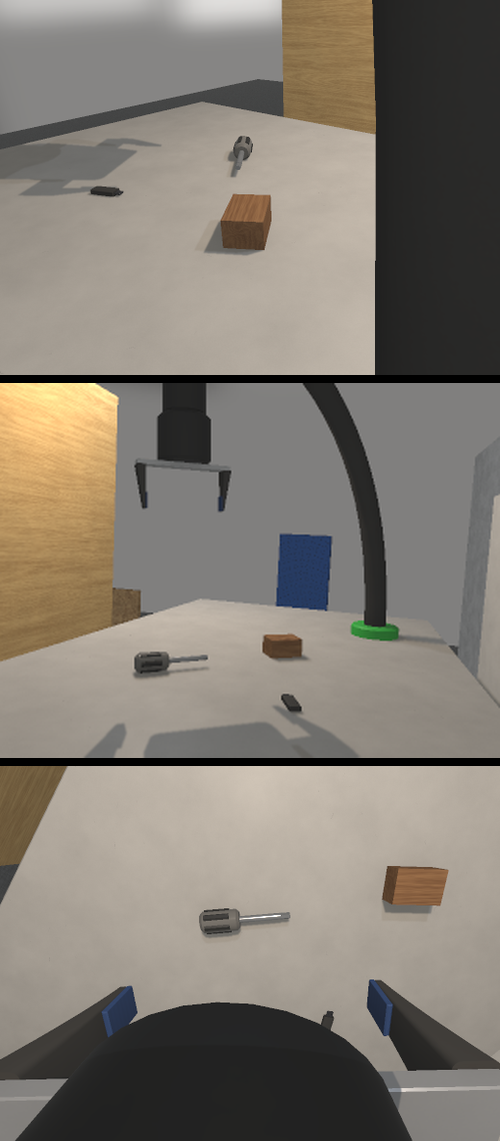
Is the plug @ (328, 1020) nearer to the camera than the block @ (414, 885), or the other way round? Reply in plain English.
Of the block @ (414, 885) and the plug @ (328, 1020), nearest the camera position is the block.
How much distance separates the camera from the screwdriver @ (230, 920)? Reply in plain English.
The screwdriver @ (230, 920) sits 302 mm from the camera.
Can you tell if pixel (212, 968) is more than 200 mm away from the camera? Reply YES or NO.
YES.
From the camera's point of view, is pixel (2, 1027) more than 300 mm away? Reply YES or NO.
YES.
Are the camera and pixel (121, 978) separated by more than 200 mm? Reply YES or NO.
YES.
